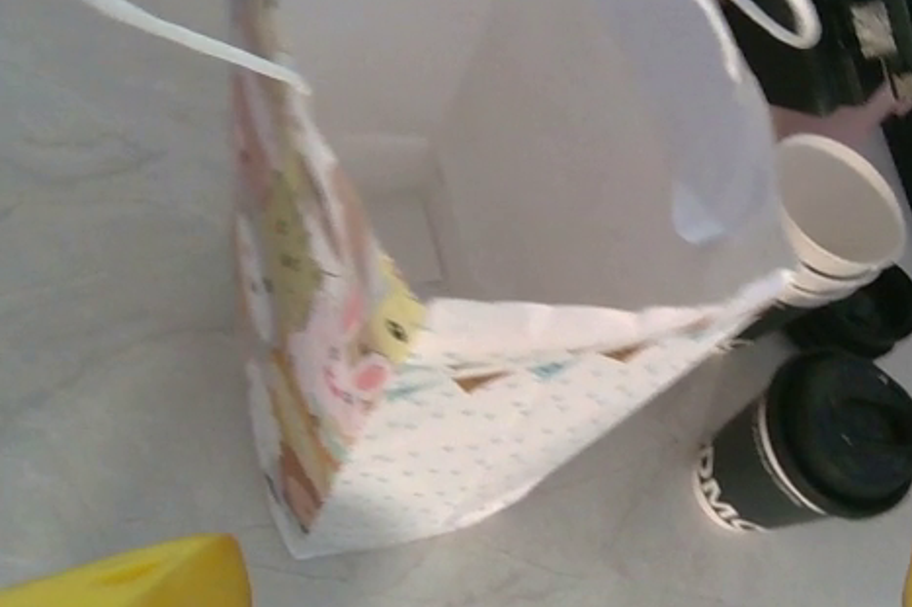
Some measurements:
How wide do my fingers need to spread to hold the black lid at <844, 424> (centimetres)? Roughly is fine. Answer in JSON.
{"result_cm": 8}

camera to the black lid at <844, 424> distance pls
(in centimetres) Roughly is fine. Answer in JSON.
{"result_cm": 38}

